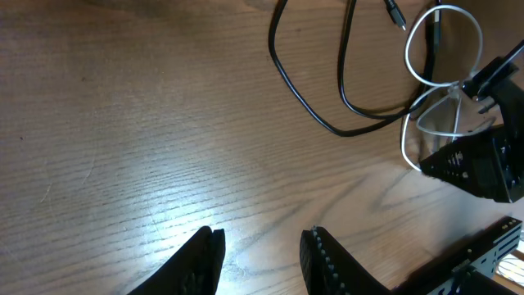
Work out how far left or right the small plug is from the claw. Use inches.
5 inches right

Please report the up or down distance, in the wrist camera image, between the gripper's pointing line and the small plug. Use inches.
3 inches up

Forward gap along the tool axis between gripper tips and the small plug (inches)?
approx. 9 inches

